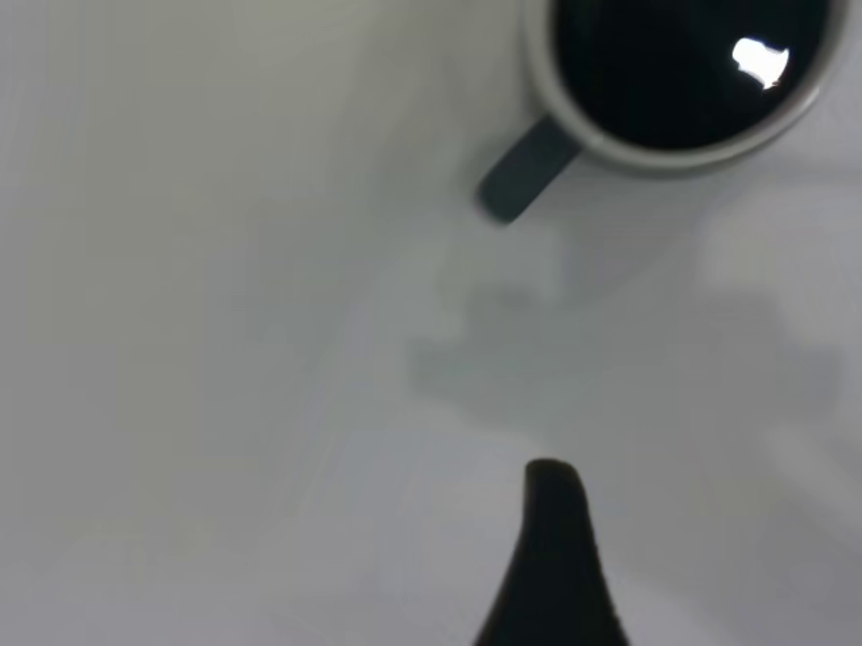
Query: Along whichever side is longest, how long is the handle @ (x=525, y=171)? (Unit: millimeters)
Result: roughly 40mm
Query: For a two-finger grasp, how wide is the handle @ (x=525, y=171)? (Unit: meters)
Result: roughly 0.019m
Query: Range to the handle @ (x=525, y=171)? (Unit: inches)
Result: roughly 11.9in
